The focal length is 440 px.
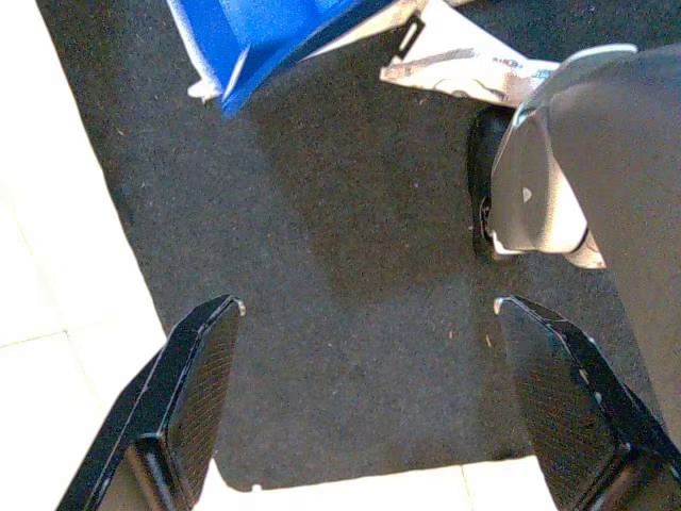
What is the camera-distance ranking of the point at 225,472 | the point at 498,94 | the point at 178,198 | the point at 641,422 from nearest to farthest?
the point at 641,422 → the point at 498,94 → the point at 178,198 → the point at 225,472

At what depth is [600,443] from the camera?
69 mm

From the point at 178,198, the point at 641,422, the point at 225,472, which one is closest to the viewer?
the point at 641,422

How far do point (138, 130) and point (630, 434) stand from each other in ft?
2.056

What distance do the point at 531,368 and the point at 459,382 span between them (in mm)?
575

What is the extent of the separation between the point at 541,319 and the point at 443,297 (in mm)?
520

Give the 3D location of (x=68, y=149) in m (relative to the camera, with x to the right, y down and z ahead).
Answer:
(-0.377, -0.143, 0.589)

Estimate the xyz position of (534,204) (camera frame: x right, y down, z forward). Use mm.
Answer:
(106, -28, 241)

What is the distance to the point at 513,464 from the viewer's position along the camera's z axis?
0.662 m

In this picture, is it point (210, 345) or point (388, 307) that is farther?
point (388, 307)

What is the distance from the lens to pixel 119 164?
58.8 centimetres

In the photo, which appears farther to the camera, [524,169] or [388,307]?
[388,307]

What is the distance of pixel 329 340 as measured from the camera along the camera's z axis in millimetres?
632

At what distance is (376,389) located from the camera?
64.7 centimetres

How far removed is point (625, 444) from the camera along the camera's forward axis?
6.5 centimetres

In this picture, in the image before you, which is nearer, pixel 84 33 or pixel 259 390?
pixel 84 33

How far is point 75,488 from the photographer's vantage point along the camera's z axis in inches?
2.31

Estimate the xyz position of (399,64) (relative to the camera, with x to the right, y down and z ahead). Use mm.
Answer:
(66, -228, 519)

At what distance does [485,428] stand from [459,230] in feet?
1.015

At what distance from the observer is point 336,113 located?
0.546 meters

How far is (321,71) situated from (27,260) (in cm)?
51.3

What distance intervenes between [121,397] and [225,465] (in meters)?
0.736

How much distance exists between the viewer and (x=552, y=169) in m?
0.203
